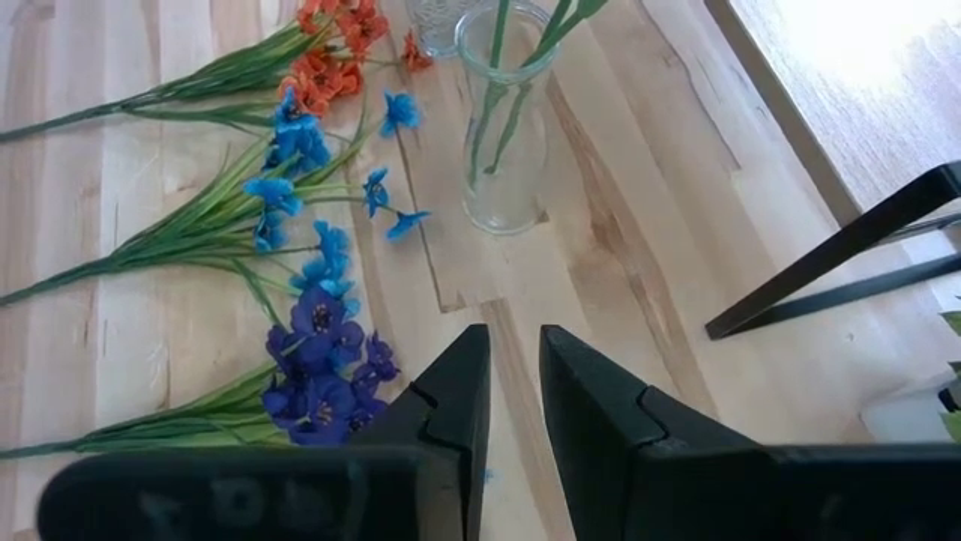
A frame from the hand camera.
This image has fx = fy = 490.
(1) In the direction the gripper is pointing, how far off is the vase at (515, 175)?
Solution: 25.3 centimetres
